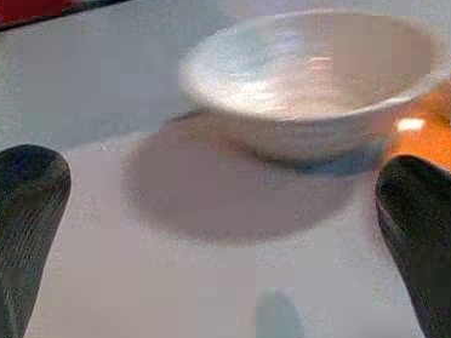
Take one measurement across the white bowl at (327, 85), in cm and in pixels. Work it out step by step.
True span ≈ 13.9 cm
Opposite edges: (183, 85), (434, 85)
Apparent span = 434 − 183 = 251 px
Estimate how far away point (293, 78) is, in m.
0.366
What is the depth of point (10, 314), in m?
0.075
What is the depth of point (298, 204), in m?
0.288
